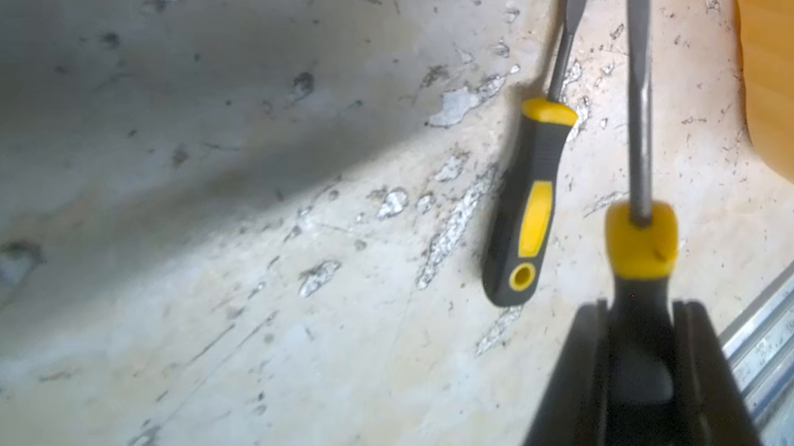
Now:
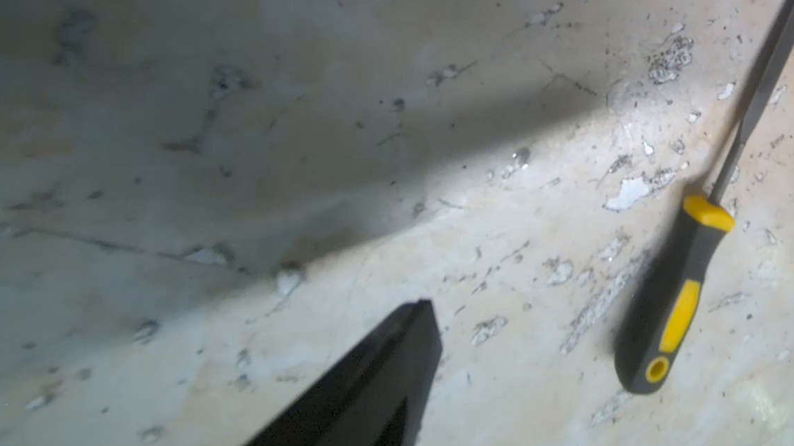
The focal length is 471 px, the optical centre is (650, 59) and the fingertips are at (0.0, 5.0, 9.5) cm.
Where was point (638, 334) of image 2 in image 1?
[497, 247]
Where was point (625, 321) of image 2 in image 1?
[486, 240]
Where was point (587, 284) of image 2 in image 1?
[430, 209]
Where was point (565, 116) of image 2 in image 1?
[348, 31]
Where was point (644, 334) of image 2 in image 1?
[502, 245]
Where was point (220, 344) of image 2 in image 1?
out of view
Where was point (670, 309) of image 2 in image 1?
[522, 213]
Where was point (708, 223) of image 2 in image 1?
[547, 120]
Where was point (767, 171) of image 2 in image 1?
[613, 63]
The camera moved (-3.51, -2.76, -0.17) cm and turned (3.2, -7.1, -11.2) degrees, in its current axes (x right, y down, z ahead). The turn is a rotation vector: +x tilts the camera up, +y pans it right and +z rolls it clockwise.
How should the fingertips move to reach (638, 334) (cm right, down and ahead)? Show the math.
In image 1: (497, 247)
Lens distortion: small
Corrected for the turn = (497, 247) rotated by (-3.2, 7.1, 11.2) degrees = (521, 243)
Shift in x = 521 - 638 = -117 px
Pixels from centre = 521 - 650 = -129 px
Depth = (focal length * move right - pixels from centre * move ahead) / shift = (471 * (-3.51) - (-129) * (-0.17)) / (-117) = (-1653.21 - 21.93) / (-117) = -1675.14 / (-117) = 14.3 cm
Right of the camera ≈ -0.4 cm
Down from the camera ≈ 7.8 cm
Offset = (right, down, depth) - fingertips = (-0.4, 7.8, 14.3) - (0.0, 5.0, 9.5) = (-0.4, 2.8, 4.8) cm
If I closed now, would that point be between the fingertips? no
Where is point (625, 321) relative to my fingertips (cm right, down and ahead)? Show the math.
In image 1: (486, 240)
Lens distortion: small
Corrected for the turn = (486, 240) rotated by (-3.2, 7.1, 11.2) degrees = (513, 234)
Shift in x = 513 - 625 = -112 px
Pixels from centre = 513 - 650 = -137 px
Depth = (focal length * move right - pixels from centre * move ahead) / shift = (471 * (-3.51) - (-137) * (-0.17)) / (-112) = (-1653.21 - 23.29) / (-112) = -1676.5 / (-112) = 15.0 cm
Right of the camera ≈ -0.8 cm
Down from the camera ≈ 7.9 cm
Offset = (right, down, depth) - fingertips = (-0.8, 7.9, 15.0) - (0.0, 5.0, 9.5) = (-0.8, 2.9, 5.5) cm
If I closed now, would that point be between the fingertips? no
